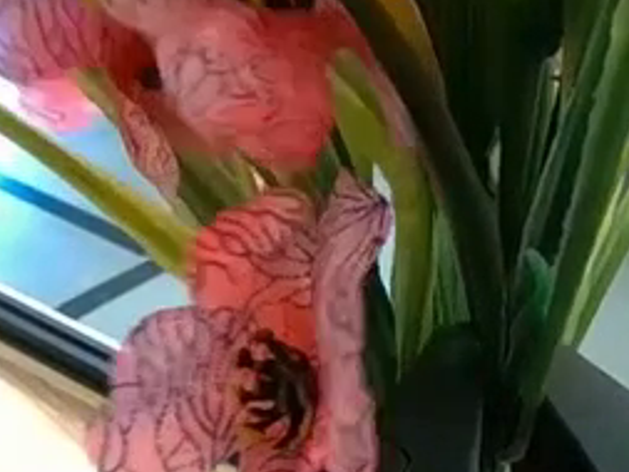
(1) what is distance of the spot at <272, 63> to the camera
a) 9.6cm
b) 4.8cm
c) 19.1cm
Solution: a
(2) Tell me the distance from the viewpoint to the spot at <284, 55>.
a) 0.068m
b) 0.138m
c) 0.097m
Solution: c
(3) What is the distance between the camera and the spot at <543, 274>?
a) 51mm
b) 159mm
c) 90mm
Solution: c
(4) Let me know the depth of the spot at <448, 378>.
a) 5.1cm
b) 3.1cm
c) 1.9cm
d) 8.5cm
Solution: d
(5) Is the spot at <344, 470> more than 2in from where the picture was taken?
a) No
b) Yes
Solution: b
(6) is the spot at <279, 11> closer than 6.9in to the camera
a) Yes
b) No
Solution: a
